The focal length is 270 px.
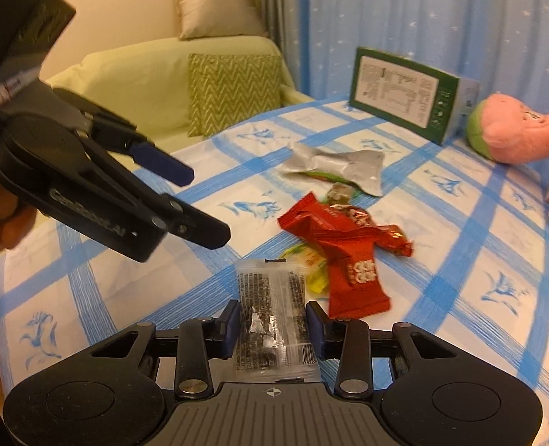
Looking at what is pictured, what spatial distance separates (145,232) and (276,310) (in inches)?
2.91

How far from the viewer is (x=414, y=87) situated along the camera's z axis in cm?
37.8

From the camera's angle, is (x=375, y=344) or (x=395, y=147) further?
(x=395, y=147)

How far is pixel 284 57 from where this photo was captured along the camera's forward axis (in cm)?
122.7

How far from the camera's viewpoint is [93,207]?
8.5 cm

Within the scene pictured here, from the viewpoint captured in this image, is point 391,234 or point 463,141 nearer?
point 391,234

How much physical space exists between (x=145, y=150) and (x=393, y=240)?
19.9cm

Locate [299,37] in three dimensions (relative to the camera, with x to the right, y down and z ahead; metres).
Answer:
(0.119, -0.886, 1.094)

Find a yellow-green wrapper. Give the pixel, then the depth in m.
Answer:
[316,272], 0.200 m

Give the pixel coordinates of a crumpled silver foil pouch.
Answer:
[338, 167]

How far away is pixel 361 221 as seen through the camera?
0.708 ft

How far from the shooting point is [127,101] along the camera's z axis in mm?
924

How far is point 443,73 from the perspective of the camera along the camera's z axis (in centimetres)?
32.8

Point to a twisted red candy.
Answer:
[384,235]

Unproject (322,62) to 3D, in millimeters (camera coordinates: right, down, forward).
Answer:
(217, -725, 1083)

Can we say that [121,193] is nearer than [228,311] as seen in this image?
Yes

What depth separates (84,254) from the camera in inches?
8.27

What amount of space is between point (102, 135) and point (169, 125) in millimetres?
1067

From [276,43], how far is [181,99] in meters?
0.591

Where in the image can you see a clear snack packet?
[272,318]

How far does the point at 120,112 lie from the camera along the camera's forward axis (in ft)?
3.051
